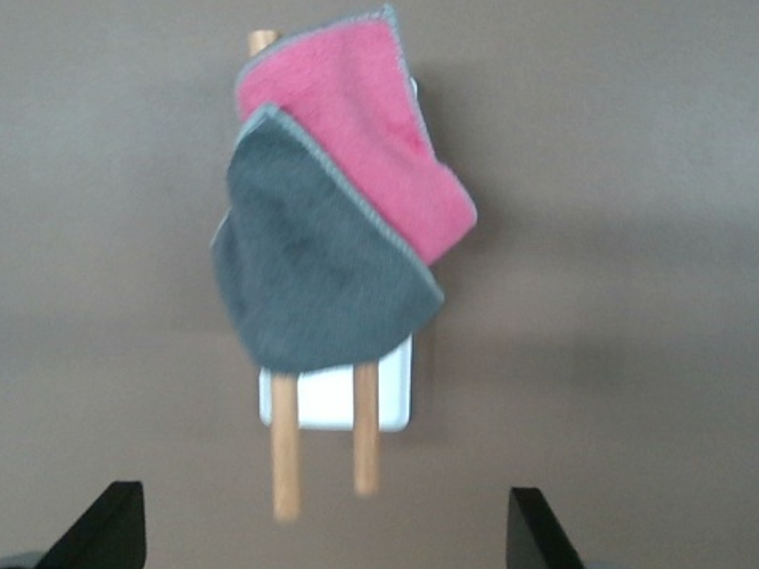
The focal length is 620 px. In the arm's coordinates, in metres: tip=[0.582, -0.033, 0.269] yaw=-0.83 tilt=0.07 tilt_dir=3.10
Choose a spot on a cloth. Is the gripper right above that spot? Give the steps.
Cloth: at (323, 290)
Going straight down, the gripper lands at: (361, 366)
Error right in the picture ≈ -0.017 m
Error up in the picture ≈ 0.041 m
Picture right, in the arm's axes = (cos(yaw), sin(yaw)) = (cos(-0.83), sin(-0.83)) = (0.675, -0.738)
Picture up, in the arm's axes = (-sin(yaw), cos(yaw)) = (0.738, 0.675)
Move = error right * picture right + error up * picture up = -0.017 * (0.675, -0.738) + 0.041 * (0.738, 0.675) = (0.019, 0.040) m
Goal = tip + move = (0.582, -0.033) + (0.019, 0.040) = (0.601, 0.007) m
Distance to move = sqrt(0.019^2 + 0.040^2) = 0.044 m
Lined up (within 0.02 m)? 0.044 >= 0.02, so no
